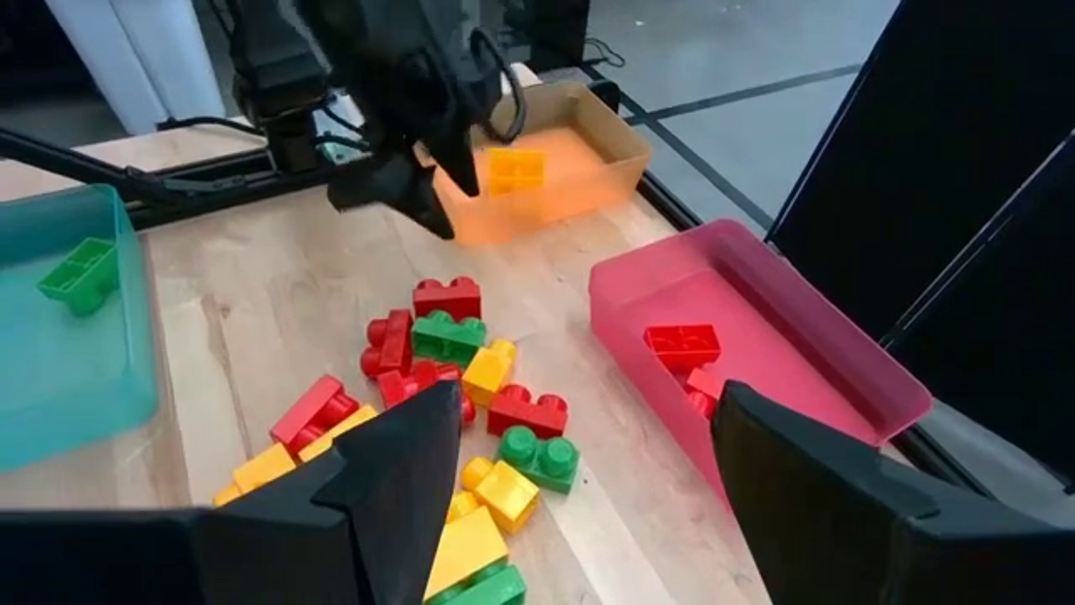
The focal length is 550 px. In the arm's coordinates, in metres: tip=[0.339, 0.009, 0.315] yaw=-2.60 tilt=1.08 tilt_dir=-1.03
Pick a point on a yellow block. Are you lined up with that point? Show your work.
Yellow block: pixel (472, 547)
Going straight down, the gripper lands: below the picture
Offset right in the picture ≈ -0.057 m
Offset up in the picture ≈ 0.061 m
Picture right, in the arm's axes = (cos(yaw), sin(yaw)) = (cos(-2.60), sin(-2.60)) = (-0.857, -0.516)
Picture up, in the arm's axes = (-sin(yaw), cos(yaw)) = (0.516, -0.857)
Move = offset right * picture right + offset up * picture up = -0.057 * (-0.857, -0.516) + 0.061 * (0.516, -0.857) = (0.080, -0.023) m
New position = tip + move = (0.339, 0.009) + (0.080, -0.023) = (0.419, -0.014) m
Distance to move = sqrt(0.080^2 + (-0.023)^2) = 0.083 m
Lined up (within 0.02 m)? 0.083 >= 0.02, so no
